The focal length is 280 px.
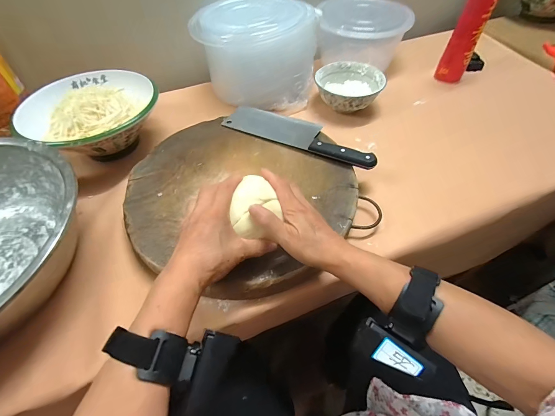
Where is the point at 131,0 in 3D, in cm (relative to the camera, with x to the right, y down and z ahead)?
(-40.6, -57.7, 77.5)

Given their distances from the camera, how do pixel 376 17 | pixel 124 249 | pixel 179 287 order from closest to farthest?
pixel 179 287 → pixel 124 249 → pixel 376 17

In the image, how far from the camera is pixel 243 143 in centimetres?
50.3

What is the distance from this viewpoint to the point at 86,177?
1.649 ft

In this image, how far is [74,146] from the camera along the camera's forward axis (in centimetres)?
42.7

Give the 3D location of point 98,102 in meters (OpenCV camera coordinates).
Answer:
(-0.313, -0.184, 0.487)

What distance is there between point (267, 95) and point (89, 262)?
464 millimetres

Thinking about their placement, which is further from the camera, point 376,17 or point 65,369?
point 376,17

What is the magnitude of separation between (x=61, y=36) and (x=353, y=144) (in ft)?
2.446

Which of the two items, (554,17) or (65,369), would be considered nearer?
(65,369)

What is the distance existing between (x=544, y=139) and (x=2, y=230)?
1092mm

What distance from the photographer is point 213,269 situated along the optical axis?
0.278m

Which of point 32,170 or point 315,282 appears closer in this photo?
point 315,282

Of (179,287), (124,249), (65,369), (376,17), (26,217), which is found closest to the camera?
(179,287)

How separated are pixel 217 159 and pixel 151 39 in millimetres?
612

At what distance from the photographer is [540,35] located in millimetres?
846

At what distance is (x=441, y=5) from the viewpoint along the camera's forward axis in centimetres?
90.9

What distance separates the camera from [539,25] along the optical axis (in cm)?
87.3

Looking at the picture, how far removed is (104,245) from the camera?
16.19 inches

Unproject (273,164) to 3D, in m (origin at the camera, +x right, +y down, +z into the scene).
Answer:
(-0.007, -0.074, 0.468)

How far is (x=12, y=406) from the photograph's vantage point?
313 mm

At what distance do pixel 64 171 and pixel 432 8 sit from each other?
115.8cm

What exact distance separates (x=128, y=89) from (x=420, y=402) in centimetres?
75.9
